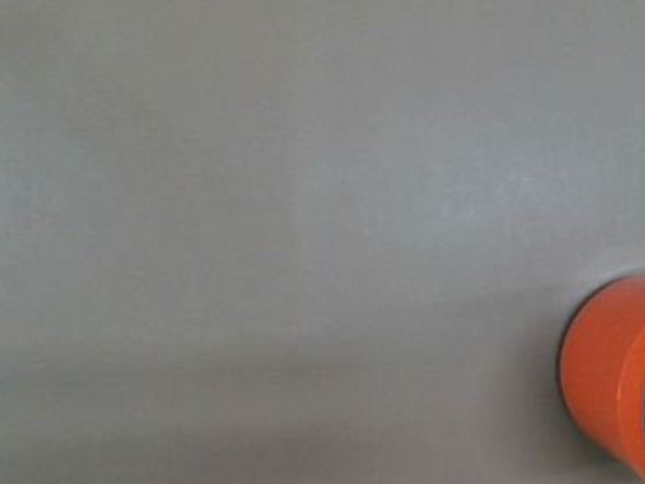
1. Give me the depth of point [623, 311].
0.54 m
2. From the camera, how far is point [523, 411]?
0.64 m
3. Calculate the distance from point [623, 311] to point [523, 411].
0.16 m
